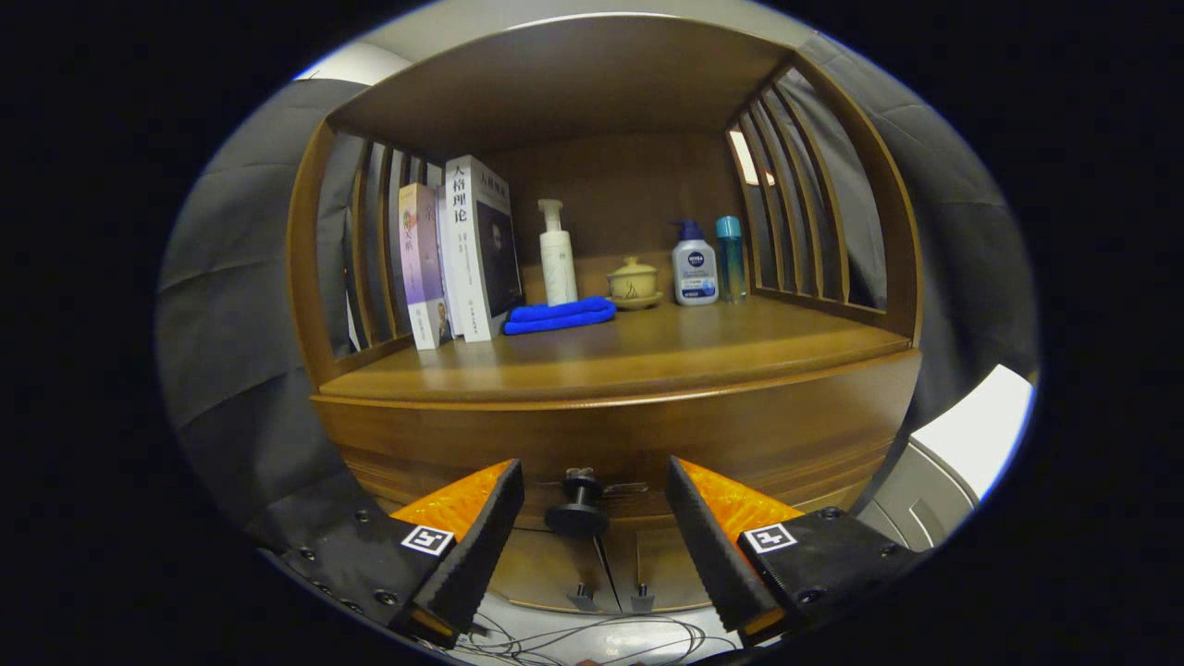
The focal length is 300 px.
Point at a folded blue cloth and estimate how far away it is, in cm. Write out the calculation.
Position in the image: (561, 314)
Edges: (505, 323), (615, 307)
Size in pixels = √((615 − 505)² + (323 − 307)²) = 111 px
Physical size ≈ 13.6 cm
Distance = focal length × physical size ÷ size in pixels = 300 × 13.6 ÷ 111 = 36.8 cm
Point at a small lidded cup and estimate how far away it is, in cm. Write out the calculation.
Position in the image: (635, 282)
Edges: (609, 285), (657, 282)
Size in pixels = √((657 − 609)² + (285 − 282)²) = 48 px
Physical size ≈ 6.7 cm
Distance = focal length × physical size ÷ size in pixels = 300 × 6.7 ÷ 48 = 41.9 cm
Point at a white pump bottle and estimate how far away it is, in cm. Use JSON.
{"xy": [558, 259], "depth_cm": 39.2}
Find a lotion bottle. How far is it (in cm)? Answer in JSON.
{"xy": [694, 268], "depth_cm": 39.4}
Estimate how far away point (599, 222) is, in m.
0.470
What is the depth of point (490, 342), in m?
0.321
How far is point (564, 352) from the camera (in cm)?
24.8
